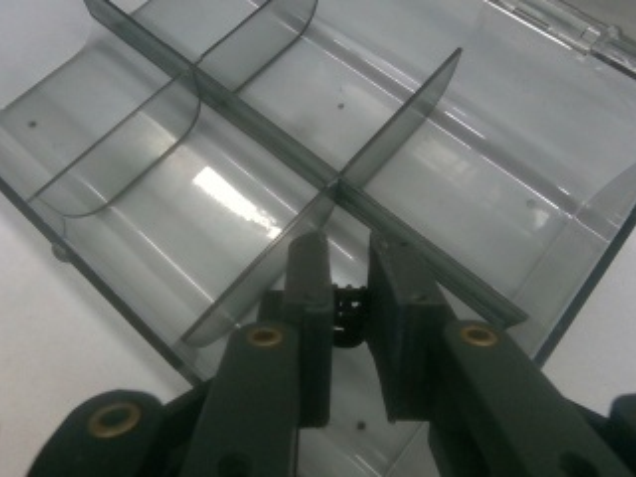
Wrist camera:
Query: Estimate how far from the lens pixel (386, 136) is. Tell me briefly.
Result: About 127 millimetres.
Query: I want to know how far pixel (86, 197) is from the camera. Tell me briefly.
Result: Depth: 135 millimetres.
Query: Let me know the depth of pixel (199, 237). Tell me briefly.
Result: It's 139 millimetres away.
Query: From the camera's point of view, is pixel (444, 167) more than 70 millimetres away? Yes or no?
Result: yes
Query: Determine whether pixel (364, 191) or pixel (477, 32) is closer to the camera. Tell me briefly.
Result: I'd say pixel (364, 191).
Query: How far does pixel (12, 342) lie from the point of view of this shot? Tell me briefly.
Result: That's 129 millimetres.
